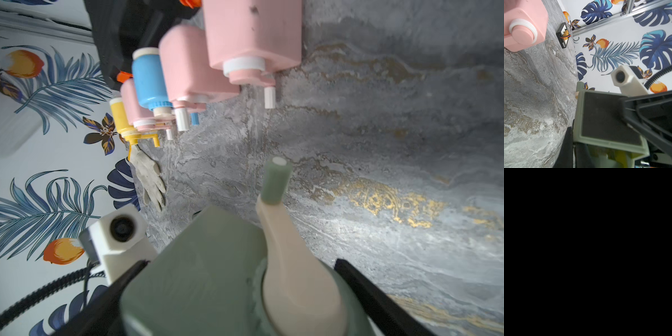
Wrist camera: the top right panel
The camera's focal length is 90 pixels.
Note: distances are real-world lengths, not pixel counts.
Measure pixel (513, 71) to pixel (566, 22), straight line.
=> Just about 502 millimetres.
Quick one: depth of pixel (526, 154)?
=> Maybe 156 millimetres.
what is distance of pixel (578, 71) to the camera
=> About 692 millimetres from the camera.
